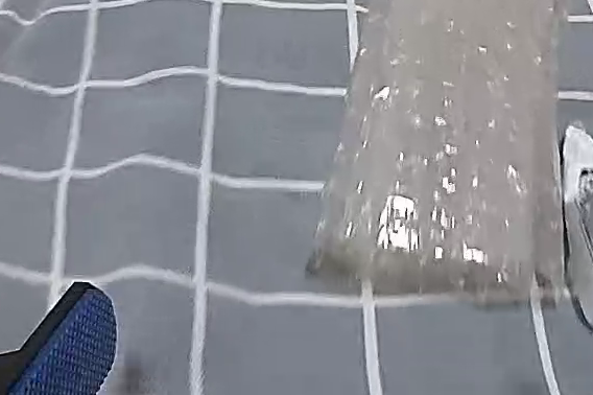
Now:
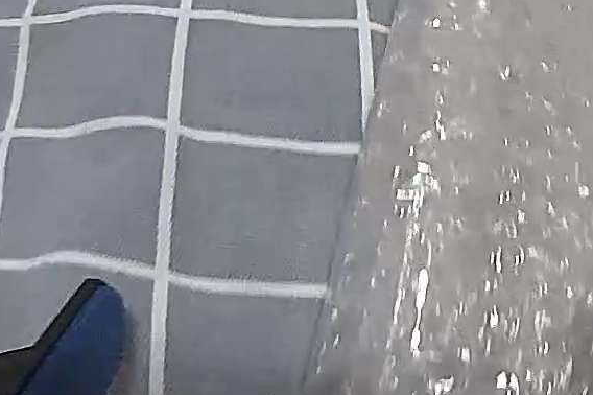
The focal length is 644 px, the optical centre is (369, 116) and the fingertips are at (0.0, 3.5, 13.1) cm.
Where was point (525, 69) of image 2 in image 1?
[469, 38]
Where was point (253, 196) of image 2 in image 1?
[270, 125]
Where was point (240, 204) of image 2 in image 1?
[261, 130]
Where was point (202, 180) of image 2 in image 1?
[233, 113]
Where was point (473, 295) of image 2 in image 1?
[428, 205]
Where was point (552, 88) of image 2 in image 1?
[490, 53]
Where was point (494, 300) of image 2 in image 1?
[444, 208]
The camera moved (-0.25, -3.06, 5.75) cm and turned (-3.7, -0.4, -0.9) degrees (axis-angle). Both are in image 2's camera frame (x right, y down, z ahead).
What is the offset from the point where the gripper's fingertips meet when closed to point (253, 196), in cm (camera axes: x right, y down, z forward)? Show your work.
Match in image 1: (270, 125)
Lens distortion: small
Corrected for the turn = (270, 125) rotated by (3.7, 0.4, 0.9) degrees = (275, 82)
Shift in y = 82 − 196 = -114 px
Pixels from centre = 82 − 116 = -34 px
Depth = (focal length × move down − pixels from centre × move ahead) ÷ shift = (644 × (-3.06) − (-34) × 5.75) ÷ (-114) = (-1970.64 − (-195.5)) ÷ (-114) = -1775.14 ÷ (-114) = 15.6 cm
Right of the camera = (x − centre x) × depth ÷ focal length = (253 − 369) × 15.6 ÷ 644 = -2.8 cm
Down from the camera = (y − centre y) × depth ÷ focal length = (196 − 116) × 15.6 ÷ 644 = 1.9 cm
Offset = (right, down, depth) − fingertips = (-2.8, 1.9, 15.6) − (0.0, 3.5, 13.1) = (-2.8, -1.6, 2.5) cm
Would the fingertips close on that exact spot? no
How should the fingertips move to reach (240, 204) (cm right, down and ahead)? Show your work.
Match in image 1: (261, 130)
Lens distortion: small
Corrected for the turn = (261, 130) rotated by (3.7, 0.4, 0.9) degrees = (266, 87)
Shift in y = 87 − 204 = -117 px
Pixels from centre = 87 − 116 = -29 px
Depth = (focal length × move down − pixels from centre × move ahead) ÷ shift = (644 × (-3.06) − (-29) × 5.75) ÷ (-117) = (-1970.64 − (-166.75)) ÷ (-117) = -1803.89 ÷ (-117) = 15.4 cm
Right of the camera = (x − centre x) × depth ÷ focal length = (240 − 369) × 15.4 ÷ 644 = -3.1 cm
Down from the camera = (y − centre y) × depth ÷ focal length = (204 − 116) × 15.4 ÷ 644 = 2.1 cm
Offset = (right, down, depth) − fingertips = (-3.1, 2.1, 15.4) − (0.0, 3.5, 13.1) = (-3.1, -1.4, 2.3) cm
Would the fingertips close on that exact spot? no
